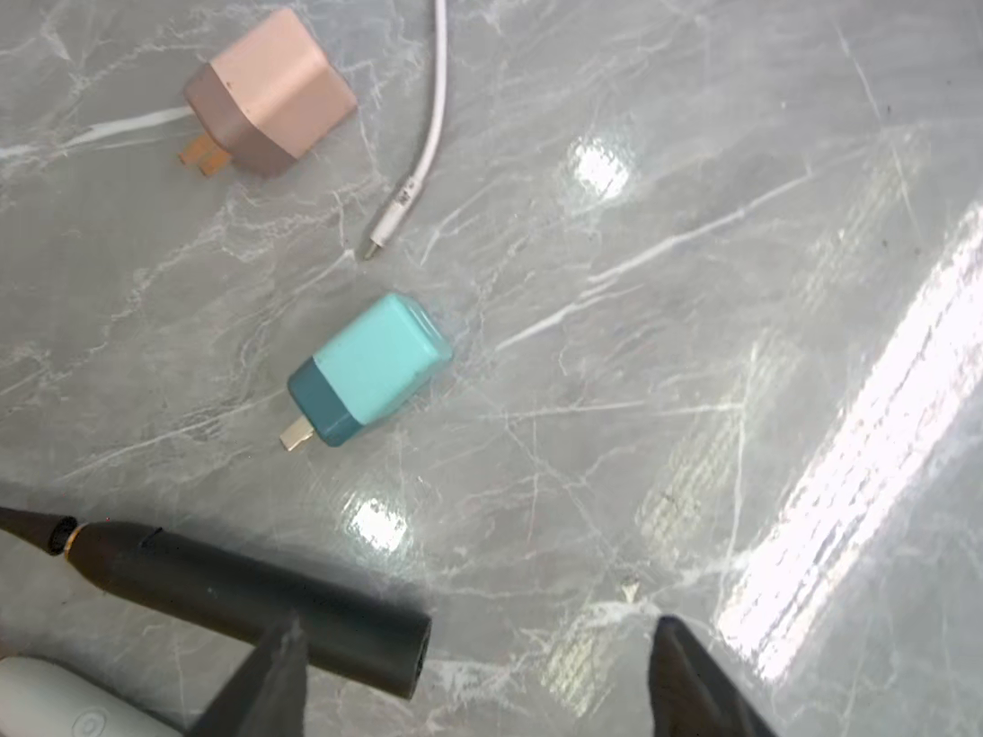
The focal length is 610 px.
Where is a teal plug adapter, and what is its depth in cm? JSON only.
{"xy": [383, 357], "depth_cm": 18.7}
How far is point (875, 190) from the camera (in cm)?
20.9
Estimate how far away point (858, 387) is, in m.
0.21
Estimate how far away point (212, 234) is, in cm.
23.9
